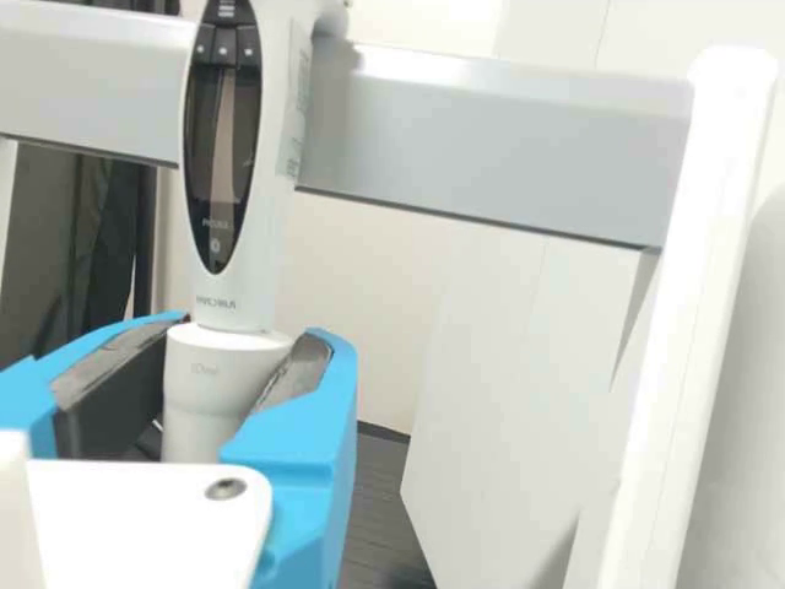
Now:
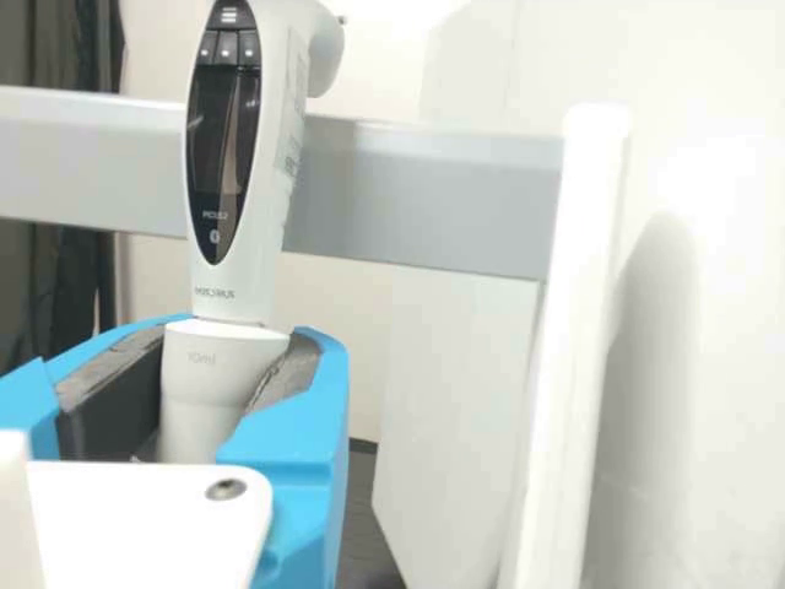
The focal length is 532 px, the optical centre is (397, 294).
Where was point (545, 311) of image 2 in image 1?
[655, 283]
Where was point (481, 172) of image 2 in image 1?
[590, 117]
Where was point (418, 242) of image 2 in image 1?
[508, 196]
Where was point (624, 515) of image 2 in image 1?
[711, 528]
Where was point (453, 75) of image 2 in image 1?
[528, 40]
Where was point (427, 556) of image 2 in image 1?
[461, 551]
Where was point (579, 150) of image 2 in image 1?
[714, 96]
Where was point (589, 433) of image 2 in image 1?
[700, 429]
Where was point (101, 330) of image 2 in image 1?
[136, 296]
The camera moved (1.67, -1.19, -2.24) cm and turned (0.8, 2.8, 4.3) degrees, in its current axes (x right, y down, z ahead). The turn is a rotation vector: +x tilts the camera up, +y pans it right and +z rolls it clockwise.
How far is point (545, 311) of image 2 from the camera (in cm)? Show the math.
Match in image 1: (655, 283)
Lens distortion: small
With the camera's turn undone = (655, 283) rotated by (-0.8, -2.8, -4.3) degrees = (622, 273)
Shift in x = 622 - 545 = 77 px
Pixels from centre = 622 - 397 = 225 px
Depth = (focal length * move right - pixels from centre * move ahead) / shift = (532 * 1.67 - 225 * (-2.24)) / 77 = (888.44 - (-504)) / 77 = 1392.44 / 77 = 18.1 cm
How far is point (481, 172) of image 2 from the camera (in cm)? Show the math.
Match in image 1: (590, 117)
Lens distortion: small
With the camera's turn undone = (590, 117) rotated by (-0.8, -2.8, -4.3) degrees = (547, 115)
Shift in x = 547 - 481 = 66 px
Pixels from centre = 547 - 397 = 150 px
Depth = (focal length * move right - pixels from centre * move ahead) / shift = (532 * 1.67 - 150 * (-2.24)) / 66 = (888.44 - (-336)) / 66 = 1224.44 / 66 = 18.6 cm
